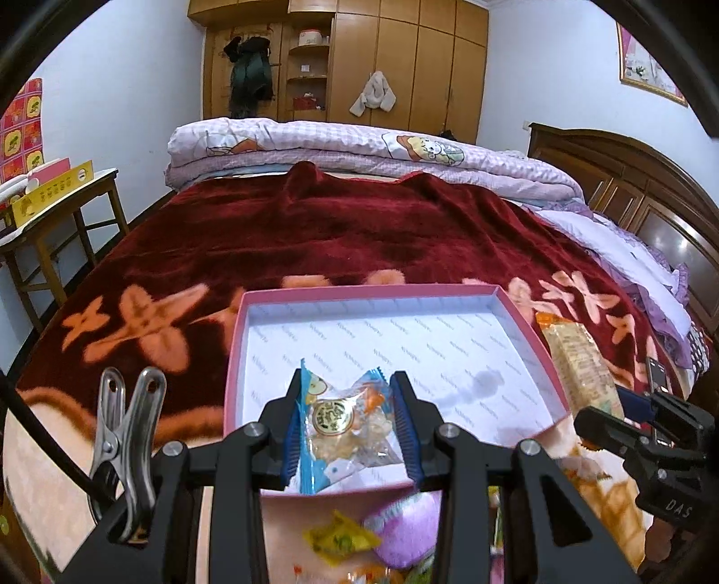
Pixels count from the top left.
For this photo, is the surface at x=212, y=353 or the surface at x=415, y=112 closer to the camera?
Answer: the surface at x=212, y=353
Report the depth value at the surface at x=134, y=206. [centimetres]
Answer: 143.6 centimeters
How far off is the surface at x=272, y=391 from whoever took this picture? [centimetres]
Answer: 20.4 centimeters
How far do you reckon the surface at x=134, y=206 is from the surface at x=197, y=343? [centimetres]
Answer: 200.1 centimeters
